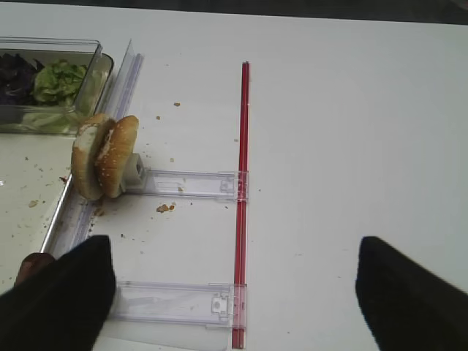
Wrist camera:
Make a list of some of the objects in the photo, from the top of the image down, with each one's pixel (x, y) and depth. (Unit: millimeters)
purple lettuce: [17, 76], 477 mm
green lettuce: [58, 83], 462 mm
clear plastic container: [36, 117], 433 mm
bread bun: [91, 135], 338 mm
bread bun: [118, 148], 337 mm
red strip: [240, 335], 315 mm

